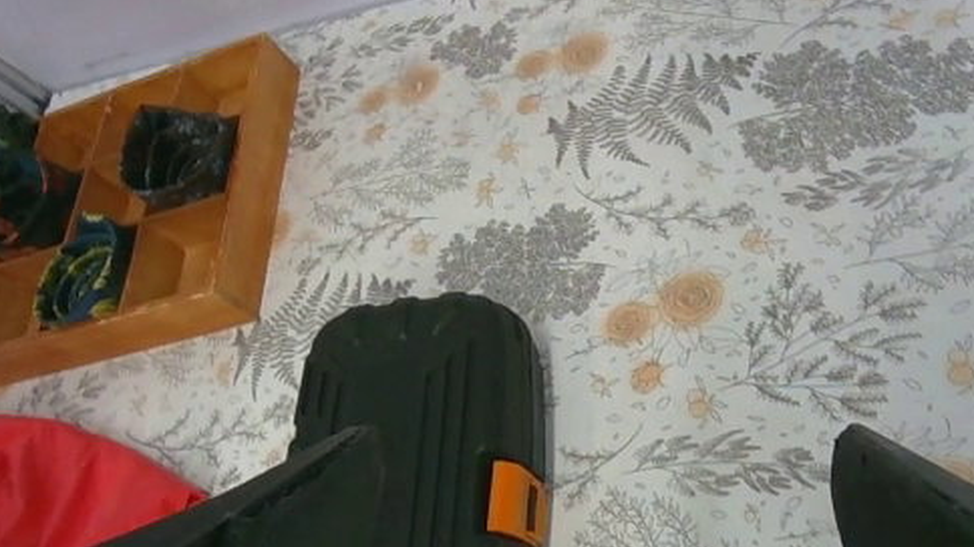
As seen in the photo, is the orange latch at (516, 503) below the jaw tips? Yes.
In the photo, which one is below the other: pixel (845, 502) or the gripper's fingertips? Pixel (845, 502).
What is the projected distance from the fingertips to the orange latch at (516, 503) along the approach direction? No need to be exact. About 12cm.
